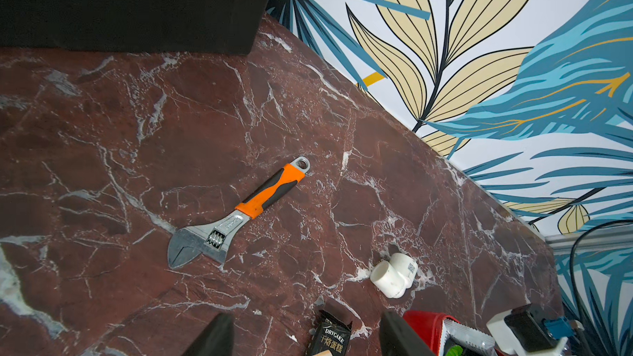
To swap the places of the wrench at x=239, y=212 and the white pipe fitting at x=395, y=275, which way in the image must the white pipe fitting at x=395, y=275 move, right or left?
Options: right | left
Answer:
left
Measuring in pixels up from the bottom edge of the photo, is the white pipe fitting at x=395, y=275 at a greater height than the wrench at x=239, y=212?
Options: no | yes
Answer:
no
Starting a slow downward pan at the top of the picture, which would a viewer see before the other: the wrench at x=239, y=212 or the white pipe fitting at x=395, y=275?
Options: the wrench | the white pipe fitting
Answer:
the wrench
